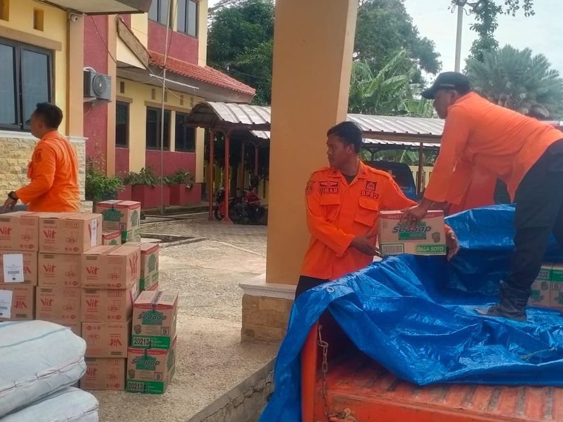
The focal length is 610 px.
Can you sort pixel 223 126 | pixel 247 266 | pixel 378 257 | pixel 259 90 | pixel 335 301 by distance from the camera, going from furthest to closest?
pixel 259 90, pixel 223 126, pixel 247 266, pixel 378 257, pixel 335 301

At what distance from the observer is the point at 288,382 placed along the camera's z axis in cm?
237

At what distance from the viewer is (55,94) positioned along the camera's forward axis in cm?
967

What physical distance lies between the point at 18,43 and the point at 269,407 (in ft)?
26.9

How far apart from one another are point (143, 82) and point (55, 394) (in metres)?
14.7

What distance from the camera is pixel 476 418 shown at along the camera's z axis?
2.03 metres

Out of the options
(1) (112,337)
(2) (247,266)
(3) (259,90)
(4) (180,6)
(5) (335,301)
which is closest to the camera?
(5) (335,301)

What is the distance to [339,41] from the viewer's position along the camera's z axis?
4431mm

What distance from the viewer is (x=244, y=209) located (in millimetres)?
15620

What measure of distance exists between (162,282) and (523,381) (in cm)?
574

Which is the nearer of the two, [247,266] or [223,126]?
[247,266]

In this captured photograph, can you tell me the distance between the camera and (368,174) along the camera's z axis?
3993 mm

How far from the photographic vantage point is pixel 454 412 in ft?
6.79

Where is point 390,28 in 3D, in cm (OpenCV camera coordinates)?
(536, -893, 3012)

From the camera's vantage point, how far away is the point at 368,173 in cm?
400

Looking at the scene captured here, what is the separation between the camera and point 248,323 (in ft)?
15.7

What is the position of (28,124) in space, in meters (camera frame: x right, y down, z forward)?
(-3.72, -1.28, 9.18)

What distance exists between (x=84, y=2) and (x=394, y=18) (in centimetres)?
2445

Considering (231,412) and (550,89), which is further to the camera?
(550,89)

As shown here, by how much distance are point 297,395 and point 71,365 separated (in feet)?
3.87

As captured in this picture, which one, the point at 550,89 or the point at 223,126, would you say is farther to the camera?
the point at 550,89

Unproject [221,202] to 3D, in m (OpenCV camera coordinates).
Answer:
(-1.58, -0.22, 16.35)

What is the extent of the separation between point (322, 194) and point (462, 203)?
133cm
